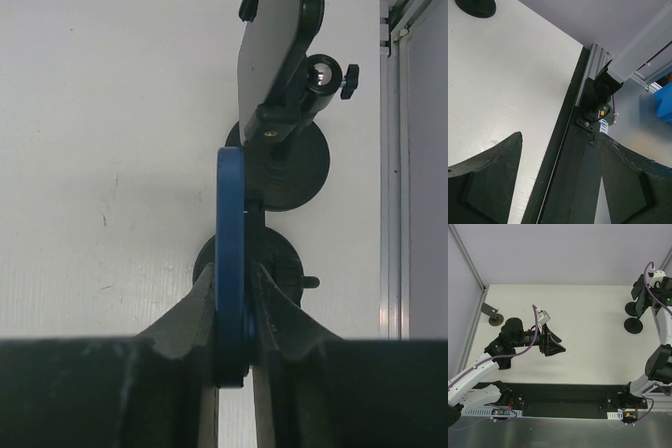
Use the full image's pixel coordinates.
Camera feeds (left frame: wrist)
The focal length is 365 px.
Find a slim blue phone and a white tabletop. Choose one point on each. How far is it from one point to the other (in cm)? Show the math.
Slim blue phone: pixel (229, 200), depth ≈ 10.7 cm
White tabletop: pixel (51, 139), depth ≈ 38.2 cm
Offset across the image ≈ 21.3 cm
Depth offset = 38.2 − 10.7 = 27.5 cm
Straight-line distance = √(offset across the image² + depth offset²) = √(21.3² + 27.5²) = 34.8 cm
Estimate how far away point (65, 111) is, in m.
0.386
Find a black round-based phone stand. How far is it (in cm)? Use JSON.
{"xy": [288, 173], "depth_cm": 37.9}
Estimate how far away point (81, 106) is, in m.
0.387
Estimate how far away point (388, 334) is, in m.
0.398
